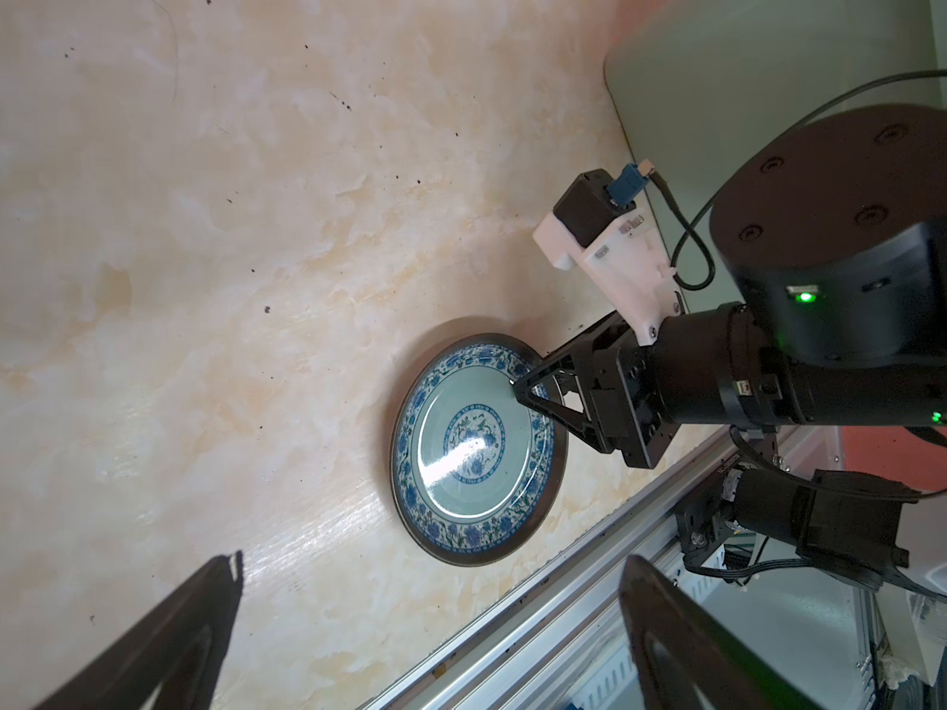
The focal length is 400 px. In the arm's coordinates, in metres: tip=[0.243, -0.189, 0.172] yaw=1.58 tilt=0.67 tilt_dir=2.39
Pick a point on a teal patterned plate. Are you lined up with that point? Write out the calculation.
Teal patterned plate: pixel (477, 449)
Spot straight below the gripper: (302, 440)
Error right in the image ≈ 0.123 m
Error up in the image ≈ -0.019 m
Image right, in the arm's axes = (cos(yaw), sin(yaw)) = (cos(1.58), sin(1.58)) = (-0.009, 1.000)
Image up, in the arm's axes = (-sin(yaw), cos(yaw)) = (-1.000, -0.009)
Move = error right × image right + error up × image up = 0.123 × (-0.009, 1.000) + (-0.019) × (-1.000, -0.009) = (0.018, 0.123) m
Target = tip + move = (0.243, -0.189) + (0.018, 0.123) = (0.261, -0.066) m
Length of the move = √(0.018² + 0.123²) = 0.124 m
Lined up (within 0.02 m)? 0.124 ≥ 0.02, so no
